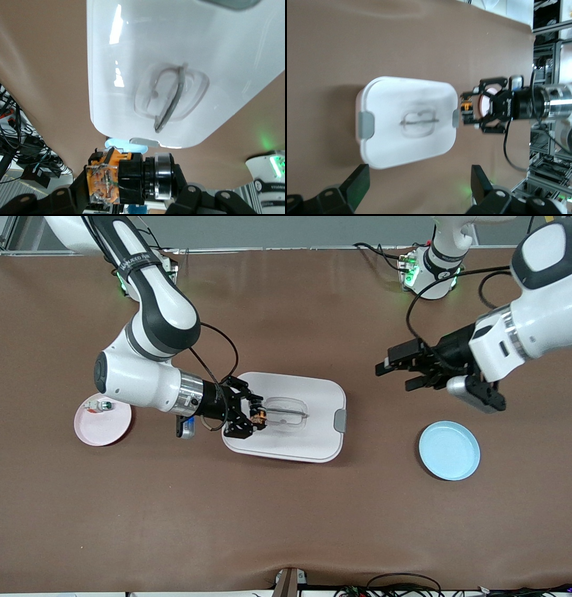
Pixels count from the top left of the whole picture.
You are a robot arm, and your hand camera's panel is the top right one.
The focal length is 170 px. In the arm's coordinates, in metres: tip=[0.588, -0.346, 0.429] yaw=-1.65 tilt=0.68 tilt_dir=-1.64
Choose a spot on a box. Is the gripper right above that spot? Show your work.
Box: at (407, 94)
Where the gripper would land: (334, 122)
Offset right in the image ≈ 0.158 m
Offset up in the image ≈ 0.079 m
Image right, in the arm's axes = (cos(yaw), sin(yaw)) = (cos(-1.65), sin(-1.65)) = (-0.079, -0.997)
Image up, in the arm's axes = (-sin(yaw), cos(yaw)) = (0.997, -0.079)
Move = offset right * image right + offset up * image up = 0.158 * (-0.079, -0.997) + 0.079 * (0.997, -0.079) = (0.066, -0.164) m
New position = tip + move = (0.588, -0.346) + (0.066, -0.164) = (0.654, -0.510) m
Length of the move = sqrt(0.066^2 + (-0.164)^2) = 0.177 m
Lined up (within 0.02 m)? 0.177 >= 0.02, so no
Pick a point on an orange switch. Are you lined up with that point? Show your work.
Orange switch: at (466, 107)
Where the gripper would land: (334, 122)
Offset right in the image ≈ 0.262 m
Offset up in the image ≈ 0.040 m
Image right, in the arm's axes = (cos(yaw), sin(yaw)) = (cos(-1.65), sin(-1.65)) = (-0.079, -0.997)
Image up, in the arm's axes = (-sin(yaw), cos(yaw)) = (0.997, -0.079)
Move = offset right * image right + offset up * image up = 0.262 * (-0.079, -0.997) + 0.040 * (0.997, -0.079) = (0.019, -0.264) m
New position = tip + move = (0.588, -0.346) + (0.019, -0.264) = (0.607, -0.610) m
Length of the move = sqrt(0.019^2 + (-0.264)^2) = 0.265 m
Lined up (within 0.02 m)? 0.265 >= 0.02, so no
